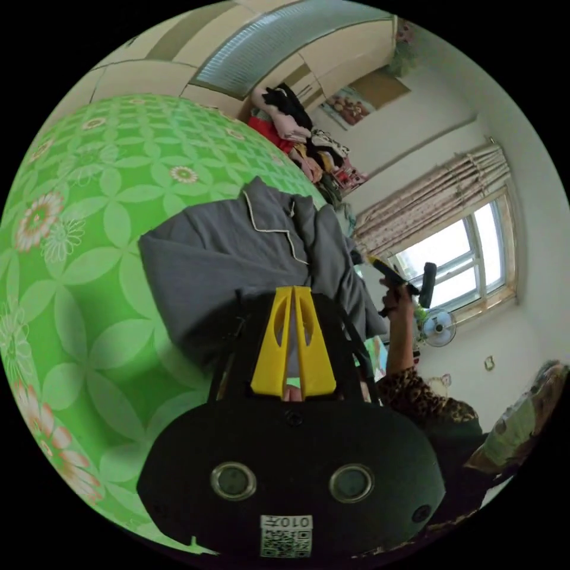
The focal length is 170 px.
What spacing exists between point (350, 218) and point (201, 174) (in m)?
1.996

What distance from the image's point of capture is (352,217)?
6.261ft

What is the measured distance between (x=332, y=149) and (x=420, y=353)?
3.520 metres

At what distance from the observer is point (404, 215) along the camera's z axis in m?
1.529

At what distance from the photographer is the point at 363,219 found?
187.3 centimetres

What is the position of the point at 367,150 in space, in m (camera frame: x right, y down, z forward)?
(1.014, -1.757, 1.489)

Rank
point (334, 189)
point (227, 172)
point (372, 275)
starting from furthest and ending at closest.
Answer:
point (372, 275) > point (334, 189) > point (227, 172)

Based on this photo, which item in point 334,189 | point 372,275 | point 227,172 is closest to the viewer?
point 227,172

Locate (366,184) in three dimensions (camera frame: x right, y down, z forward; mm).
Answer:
(1011, -1334, 1705)

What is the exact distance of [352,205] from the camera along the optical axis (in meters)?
1.918

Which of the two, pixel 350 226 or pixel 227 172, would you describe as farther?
pixel 350 226

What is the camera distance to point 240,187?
0.318 metres

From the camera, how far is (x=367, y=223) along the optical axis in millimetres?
1847

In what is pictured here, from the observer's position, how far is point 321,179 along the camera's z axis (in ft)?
5.118

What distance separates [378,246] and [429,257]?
1.150m

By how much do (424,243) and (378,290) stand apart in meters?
1.091

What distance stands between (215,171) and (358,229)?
2044 mm

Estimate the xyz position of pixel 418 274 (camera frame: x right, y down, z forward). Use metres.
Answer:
(2.311, -0.289, 2.359)

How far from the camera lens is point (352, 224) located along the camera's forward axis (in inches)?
75.42

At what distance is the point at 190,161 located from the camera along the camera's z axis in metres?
0.242

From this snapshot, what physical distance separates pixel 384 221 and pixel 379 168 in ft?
2.329
